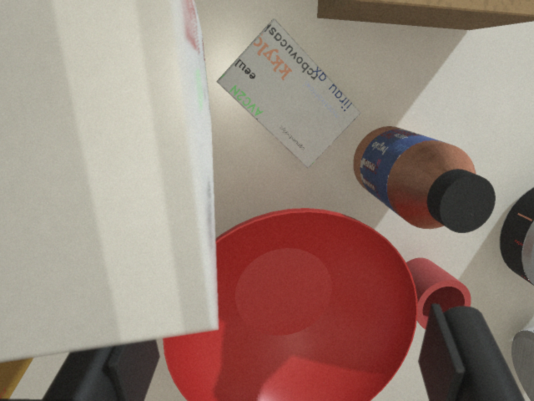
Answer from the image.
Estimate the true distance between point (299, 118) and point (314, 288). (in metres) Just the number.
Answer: 0.130
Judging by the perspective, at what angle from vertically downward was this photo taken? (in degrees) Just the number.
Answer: 19
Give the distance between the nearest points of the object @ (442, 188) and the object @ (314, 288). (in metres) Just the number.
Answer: 0.016
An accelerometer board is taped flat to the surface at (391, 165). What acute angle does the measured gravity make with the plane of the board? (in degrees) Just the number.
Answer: 1
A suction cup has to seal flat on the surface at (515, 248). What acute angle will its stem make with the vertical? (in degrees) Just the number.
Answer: 90
